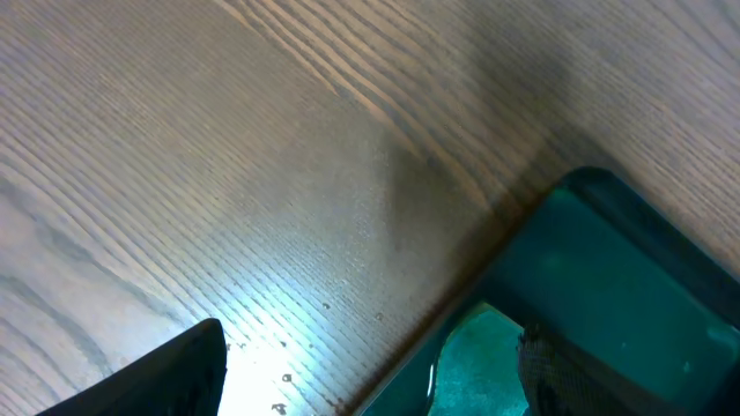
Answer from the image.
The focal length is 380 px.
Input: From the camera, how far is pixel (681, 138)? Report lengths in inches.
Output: 10.4 inches.
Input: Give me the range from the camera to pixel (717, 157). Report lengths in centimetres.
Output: 26.4 centimetres.
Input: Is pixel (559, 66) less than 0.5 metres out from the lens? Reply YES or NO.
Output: YES.
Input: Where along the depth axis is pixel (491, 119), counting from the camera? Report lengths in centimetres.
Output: 26.3 centimetres.
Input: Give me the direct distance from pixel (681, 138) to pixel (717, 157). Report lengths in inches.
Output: 1.1 inches.
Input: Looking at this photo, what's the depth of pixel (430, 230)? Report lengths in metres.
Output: 0.255 metres.
